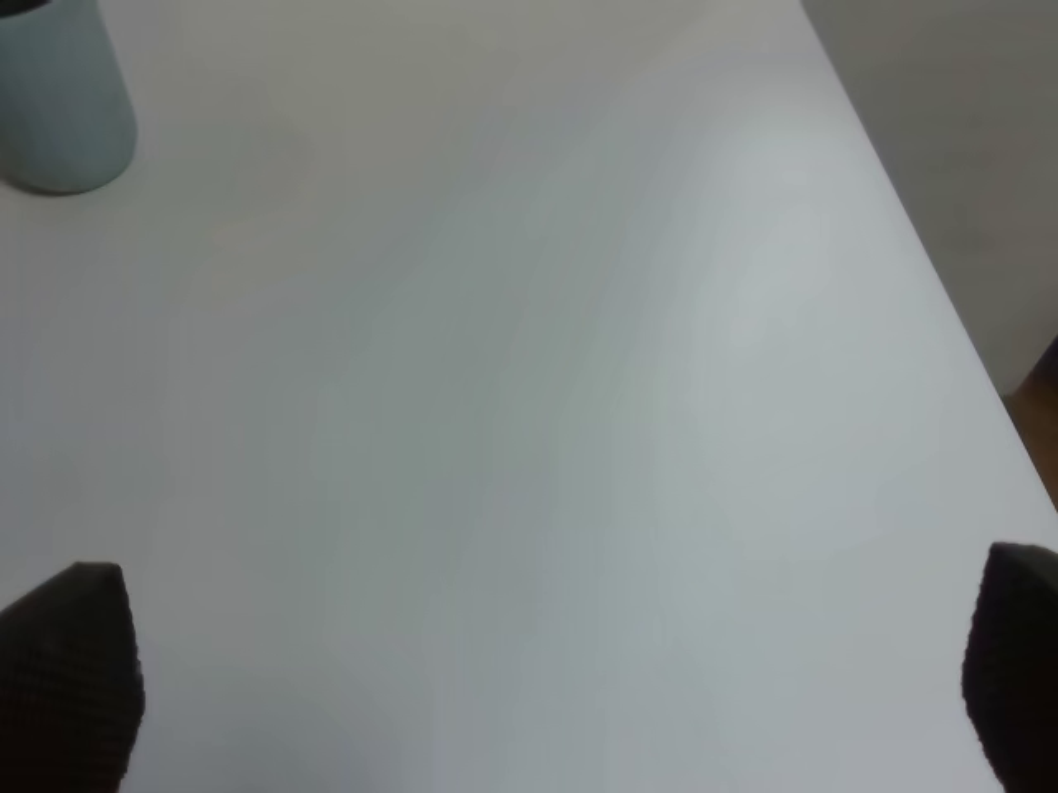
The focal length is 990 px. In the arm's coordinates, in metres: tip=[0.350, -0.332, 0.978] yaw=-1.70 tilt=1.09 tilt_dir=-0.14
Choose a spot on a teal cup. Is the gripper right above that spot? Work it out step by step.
Teal cup: pixel (58, 99)
Where the gripper would land: below the image
Offset right in the image ~ -0.183 m
Offset up in the image ~ 0.291 m
Image right, in the arm's axes = (cos(yaw), sin(yaw)) = (cos(-1.70), sin(-1.70)) = (-0.129, -0.992)
Image up, in the arm's axes = (-sin(yaw), cos(yaw)) = (0.992, -0.129)
Move = offset right * image right + offset up * image up = -0.183 * (-0.129, -0.992) + 0.291 * (0.992, -0.129) = (0.312, 0.144) m
Target = tip + move = (0.350, -0.332) + (0.312, 0.144) = (0.662, -0.188) m
Length of the move = sqrt(0.312**2 + 0.144**2) = 0.344 m
Lined up (within 0.02 m)? 0.344 >= 0.02, so no
